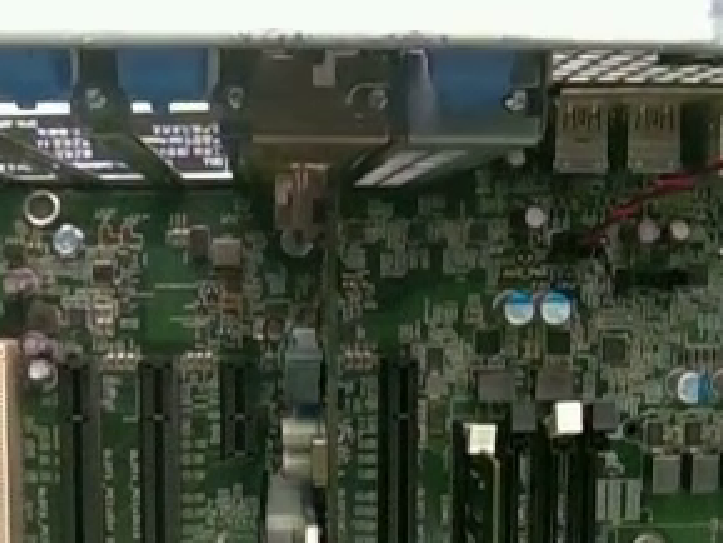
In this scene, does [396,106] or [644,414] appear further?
[644,414]

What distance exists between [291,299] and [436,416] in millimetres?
49

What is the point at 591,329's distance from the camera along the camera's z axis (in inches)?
10.29

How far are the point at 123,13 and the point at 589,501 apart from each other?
198 millimetres

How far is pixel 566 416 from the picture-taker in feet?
0.796

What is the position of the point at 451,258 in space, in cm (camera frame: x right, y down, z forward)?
(2.3, -0.3, 25.7)

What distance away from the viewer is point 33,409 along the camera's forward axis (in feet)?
0.809

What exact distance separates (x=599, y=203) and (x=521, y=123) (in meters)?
0.117

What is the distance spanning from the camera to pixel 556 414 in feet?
0.800

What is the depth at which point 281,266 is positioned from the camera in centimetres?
25.4

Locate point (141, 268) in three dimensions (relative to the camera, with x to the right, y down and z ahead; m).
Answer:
(-0.057, -0.001, 0.250)

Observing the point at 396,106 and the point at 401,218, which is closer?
the point at 396,106

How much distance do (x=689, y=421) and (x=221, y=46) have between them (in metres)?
0.200

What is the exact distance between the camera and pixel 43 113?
14.3 cm

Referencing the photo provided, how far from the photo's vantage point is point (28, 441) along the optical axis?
0.247 meters

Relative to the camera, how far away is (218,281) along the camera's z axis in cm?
25.2

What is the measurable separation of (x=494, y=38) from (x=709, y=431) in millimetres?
189

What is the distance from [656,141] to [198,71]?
146 millimetres

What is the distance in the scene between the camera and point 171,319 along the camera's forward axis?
25.1 cm

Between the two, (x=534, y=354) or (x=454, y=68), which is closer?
(x=454, y=68)

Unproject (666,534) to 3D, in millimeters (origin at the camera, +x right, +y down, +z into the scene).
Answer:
(81, 70, 264)
